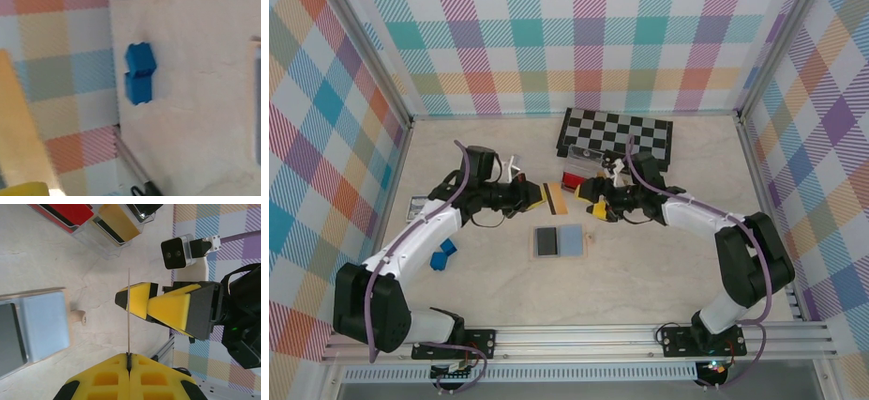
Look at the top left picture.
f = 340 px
- distance pixel column 223, row 98 to the card @ column 15, row 155: 8.9 inches
- pixel column 206, row 113 distance from lens: 14.1 inches
- depth to the card @ column 15, row 155: 5.4 inches
- closer: pixel column 55, row 6 or pixel column 223, row 98: Pixel column 223, row 98
